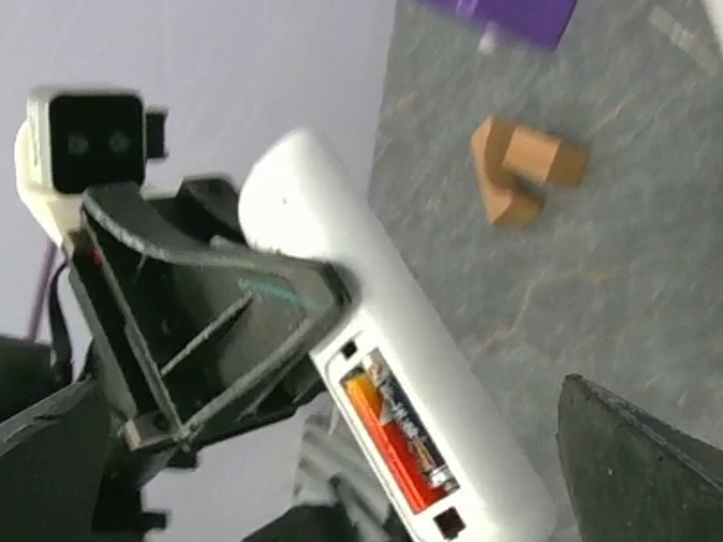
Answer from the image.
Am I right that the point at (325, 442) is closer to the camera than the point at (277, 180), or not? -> no
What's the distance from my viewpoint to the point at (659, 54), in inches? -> about 17.6 in
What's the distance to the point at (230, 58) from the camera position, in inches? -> about 29.5 in
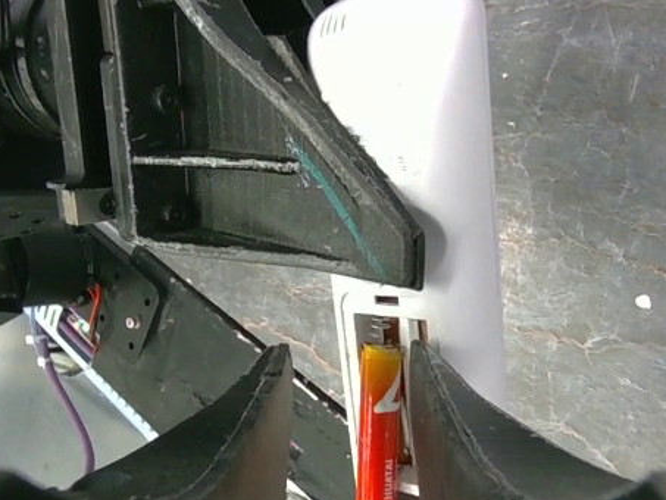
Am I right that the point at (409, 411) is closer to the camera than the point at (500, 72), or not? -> yes
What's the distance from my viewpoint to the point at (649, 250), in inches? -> about 11.8 in
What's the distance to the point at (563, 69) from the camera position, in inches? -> about 12.6 in
